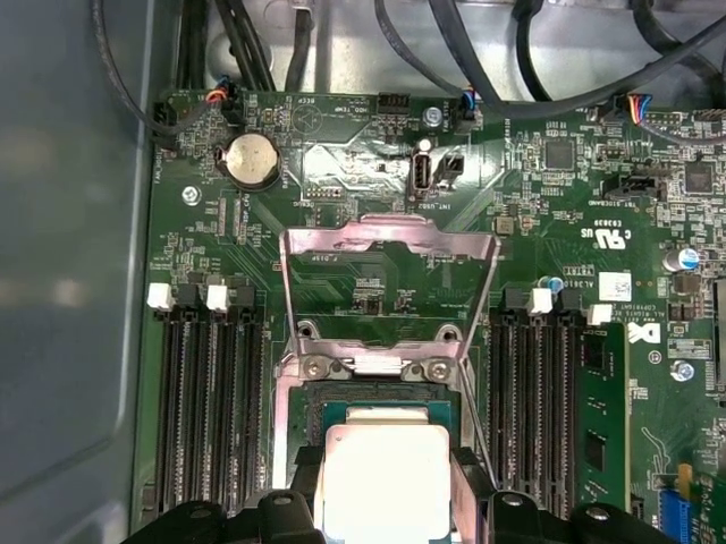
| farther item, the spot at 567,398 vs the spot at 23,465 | The spot at 567,398. |
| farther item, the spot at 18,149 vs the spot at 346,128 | The spot at 346,128. |
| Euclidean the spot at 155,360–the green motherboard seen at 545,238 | 6.2 inches. |
